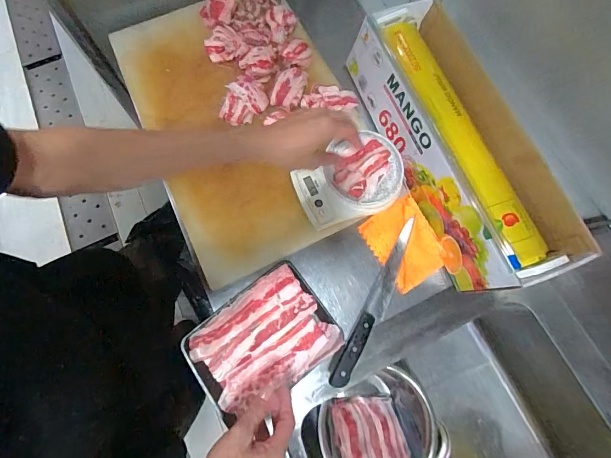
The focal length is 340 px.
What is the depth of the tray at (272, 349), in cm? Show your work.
Endpoints: (204, 390), (318, 300)
Physical span ~ 23.6 cm
Span in the image = sqrt((318 - 204)**2 + (390 - 300)**2) = 145 px
Depth = focal length * physical span / span in the image = 340 * 23.6 / 145 = 55.3 cm
